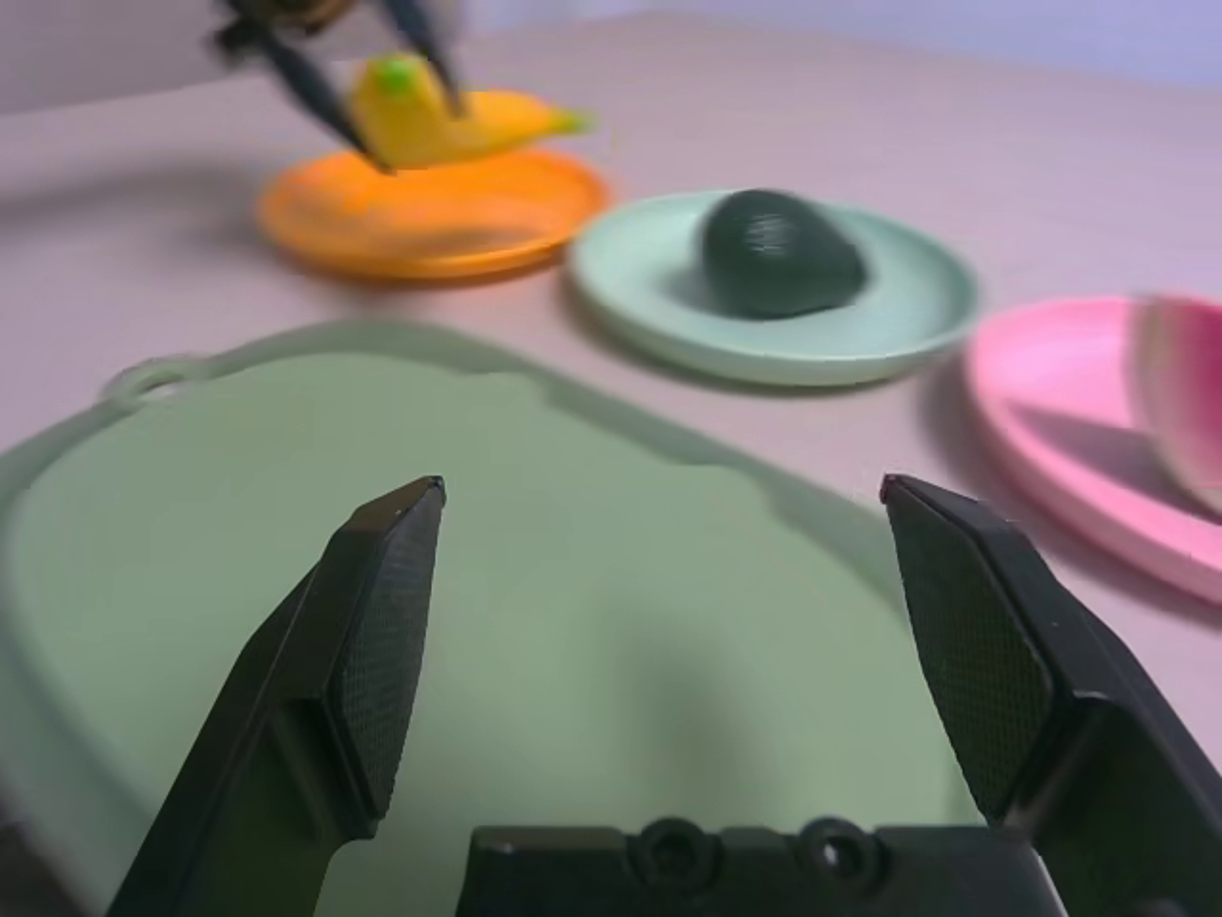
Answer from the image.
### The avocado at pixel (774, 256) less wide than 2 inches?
No.

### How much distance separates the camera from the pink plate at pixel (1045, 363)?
12.4 inches.

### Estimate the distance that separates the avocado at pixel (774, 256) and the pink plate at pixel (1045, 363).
4.9 inches.

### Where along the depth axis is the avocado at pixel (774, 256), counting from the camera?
12.2 inches.

